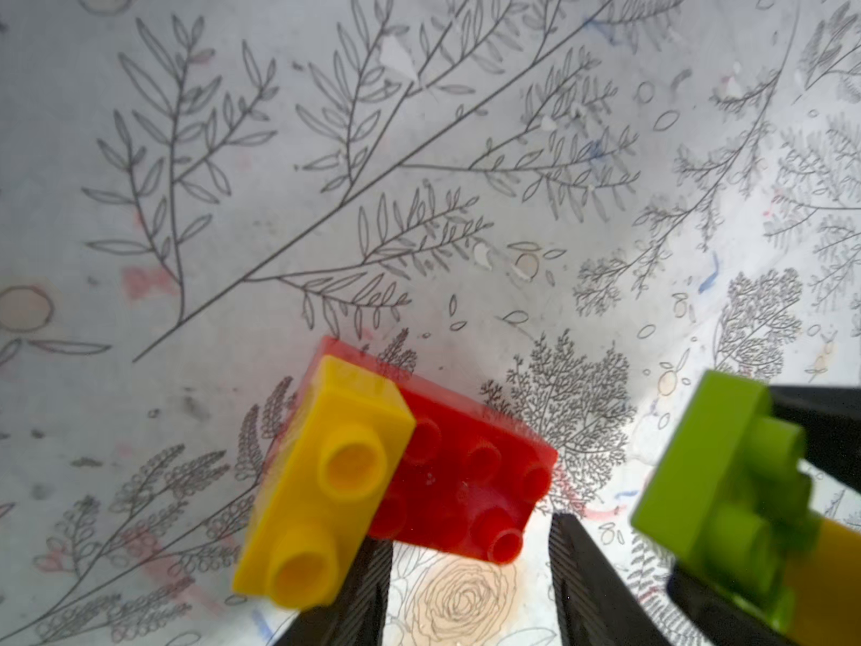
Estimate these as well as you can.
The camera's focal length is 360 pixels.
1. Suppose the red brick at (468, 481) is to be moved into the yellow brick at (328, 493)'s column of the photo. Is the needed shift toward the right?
no
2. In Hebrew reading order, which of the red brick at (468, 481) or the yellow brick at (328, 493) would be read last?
the yellow brick
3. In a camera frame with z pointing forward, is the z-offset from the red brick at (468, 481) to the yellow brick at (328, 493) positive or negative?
negative
